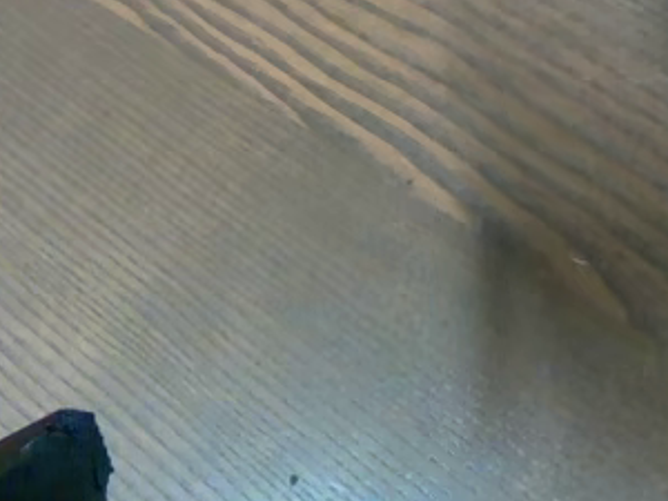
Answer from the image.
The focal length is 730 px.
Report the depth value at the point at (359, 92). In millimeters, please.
274
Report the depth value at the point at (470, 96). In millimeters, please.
263
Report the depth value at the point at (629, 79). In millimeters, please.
251
